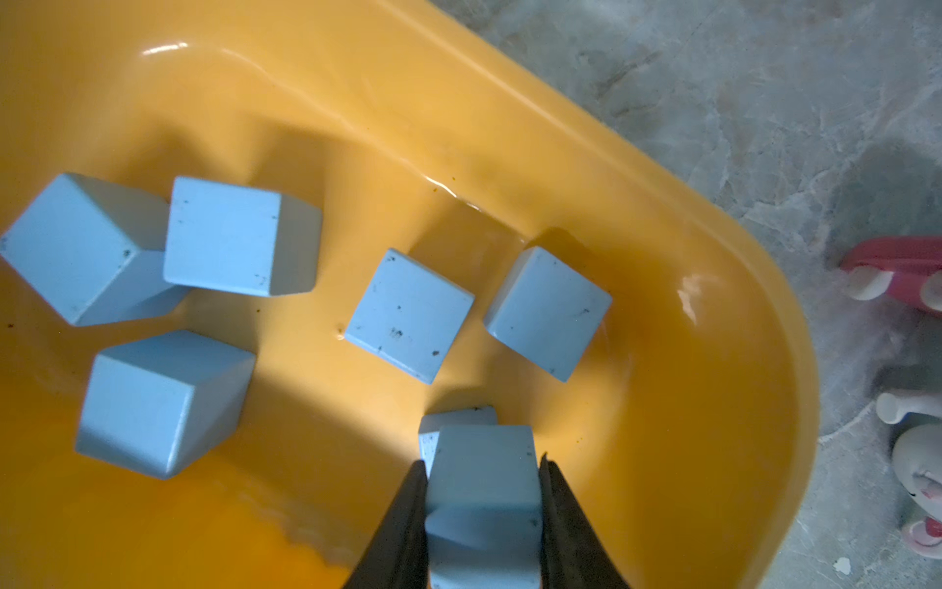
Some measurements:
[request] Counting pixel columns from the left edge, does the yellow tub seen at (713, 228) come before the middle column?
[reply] No
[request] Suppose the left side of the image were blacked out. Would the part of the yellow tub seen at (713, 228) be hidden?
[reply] No
